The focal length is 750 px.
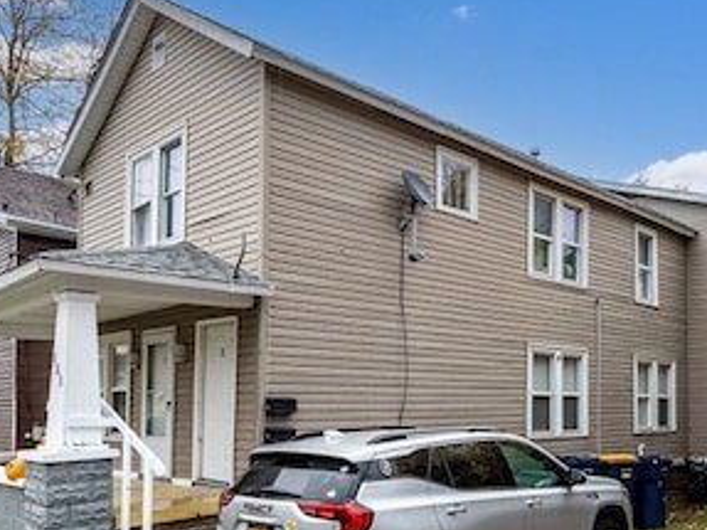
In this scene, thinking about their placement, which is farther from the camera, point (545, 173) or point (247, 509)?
point (545, 173)

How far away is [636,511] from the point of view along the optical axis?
36.6 feet

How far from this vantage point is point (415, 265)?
1075 centimetres

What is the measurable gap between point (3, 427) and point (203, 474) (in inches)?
395

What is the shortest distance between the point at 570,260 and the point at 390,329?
478 centimetres

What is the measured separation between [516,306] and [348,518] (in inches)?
302

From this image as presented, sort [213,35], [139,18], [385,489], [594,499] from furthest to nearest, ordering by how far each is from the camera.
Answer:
1. [139,18]
2. [213,35]
3. [594,499]
4. [385,489]

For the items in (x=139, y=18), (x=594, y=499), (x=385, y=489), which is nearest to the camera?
(x=385, y=489)

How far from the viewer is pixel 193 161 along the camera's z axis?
1091 cm

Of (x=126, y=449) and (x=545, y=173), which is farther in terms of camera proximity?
(x=545, y=173)

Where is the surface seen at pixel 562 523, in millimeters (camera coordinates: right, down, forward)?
(1926, 2371, 6527)

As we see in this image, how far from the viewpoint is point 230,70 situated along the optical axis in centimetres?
1022

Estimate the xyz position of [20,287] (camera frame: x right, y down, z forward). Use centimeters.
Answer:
(-348, 27, 847)

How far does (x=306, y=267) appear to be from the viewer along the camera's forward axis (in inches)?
376

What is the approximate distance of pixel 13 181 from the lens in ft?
66.6

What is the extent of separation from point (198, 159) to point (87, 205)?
3.92 m

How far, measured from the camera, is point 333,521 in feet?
16.6

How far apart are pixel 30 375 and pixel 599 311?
41.2 ft

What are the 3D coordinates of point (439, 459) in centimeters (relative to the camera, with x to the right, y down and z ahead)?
(70, 156, 584)

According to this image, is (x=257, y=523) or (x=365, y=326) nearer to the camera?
(x=257, y=523)

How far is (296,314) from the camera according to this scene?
9.36 meters

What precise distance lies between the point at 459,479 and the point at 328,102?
19.1ft

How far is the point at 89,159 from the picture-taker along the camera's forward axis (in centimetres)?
1394
